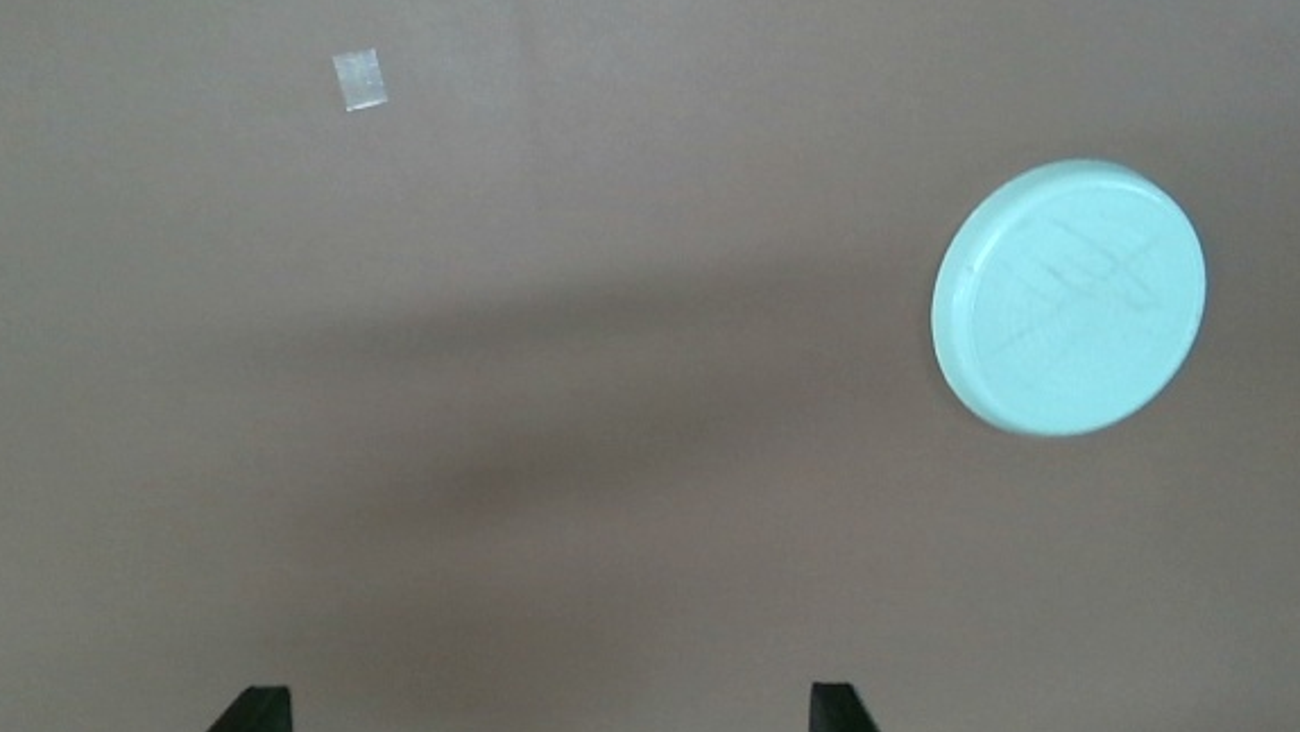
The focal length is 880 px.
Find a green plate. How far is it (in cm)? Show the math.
Position in the image: (1070, 295)
Edges: (931, 298), (1206, 298)
Size in the image = 1206 - 931 = 275 px
Physical size ~ 18.2 cm
Depth = focal length * physical size / size in the image = 880 * 18.2 / 275 = 58.2 cm
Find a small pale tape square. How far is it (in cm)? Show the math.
Position in the image: (356, 80)
Edges: (353, 52), (368, 110)
Size in the image = sqrt((368 - 353)**2 + (110 - 52)**2) = 60 px
Physical size ~ 3.2 cm
Depth = focal length * physical size / size in the image = 880 * 3.2 / 60 = 46.9 cm
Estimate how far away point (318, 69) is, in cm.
49.5
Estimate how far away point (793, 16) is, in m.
0.51
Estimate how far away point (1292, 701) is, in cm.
67.5
